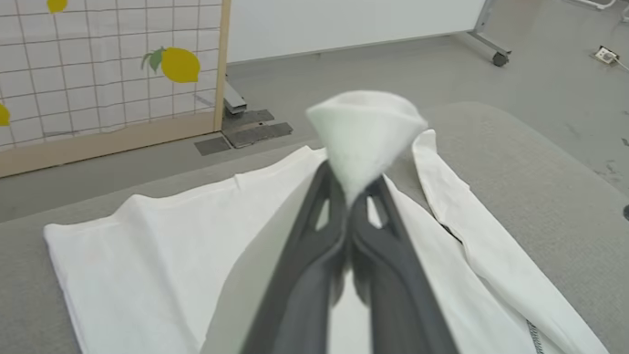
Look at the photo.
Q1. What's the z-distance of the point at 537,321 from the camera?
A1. Measured from the camera, the point at 537,321 is 16.7 in away.

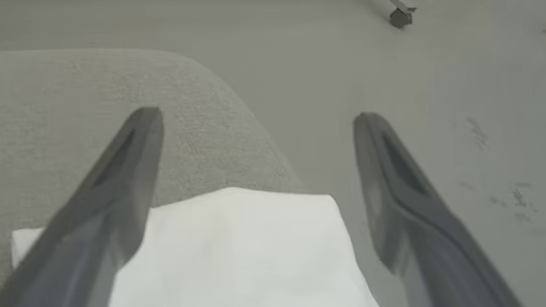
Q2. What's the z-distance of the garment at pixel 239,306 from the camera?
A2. Measured from the camera, the garment at pixel 239,306 is 10.3 in away.

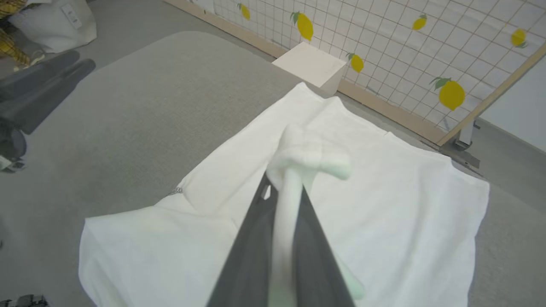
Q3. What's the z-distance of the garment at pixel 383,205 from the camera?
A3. Measured from the camera, the garment at pixel 383,205 is 10.9 in away.

